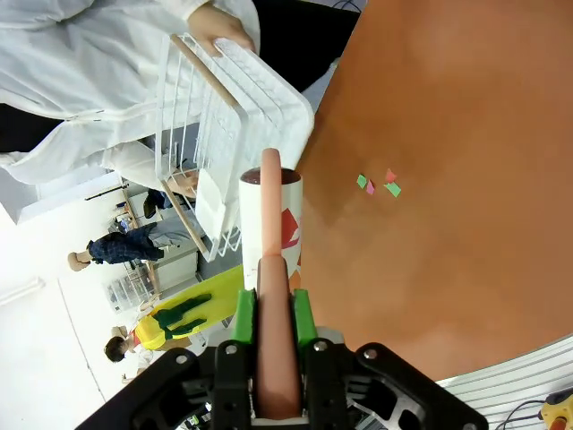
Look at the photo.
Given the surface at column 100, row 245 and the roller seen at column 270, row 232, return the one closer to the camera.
The roller seen at column 270, row 232 is closest.
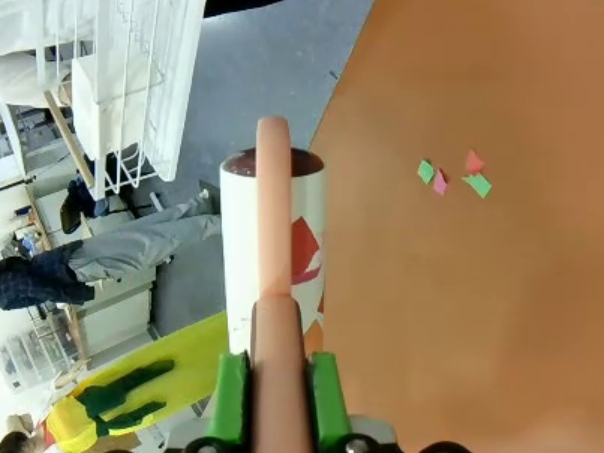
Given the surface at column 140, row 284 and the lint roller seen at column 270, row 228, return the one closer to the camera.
The lint roller seen at column 270, row 228 is closest.
